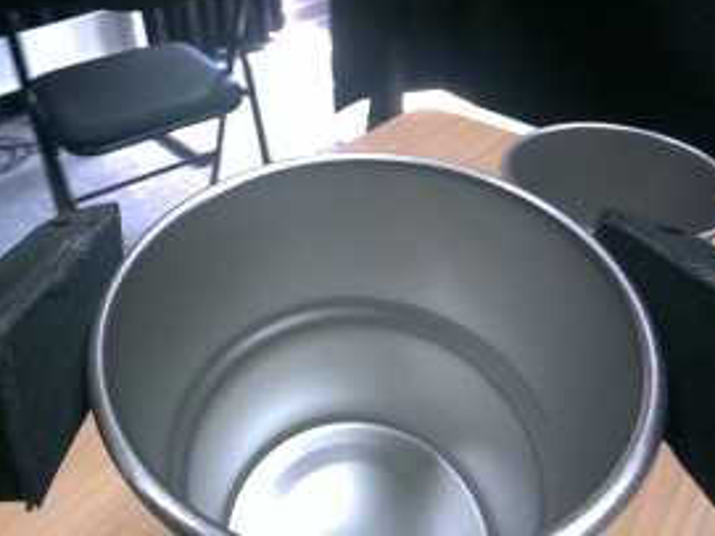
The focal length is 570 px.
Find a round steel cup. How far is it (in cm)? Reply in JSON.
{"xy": [375, 370], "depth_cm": 11.8}
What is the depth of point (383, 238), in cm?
10.9
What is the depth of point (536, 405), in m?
0.096
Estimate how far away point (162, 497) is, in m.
0.061
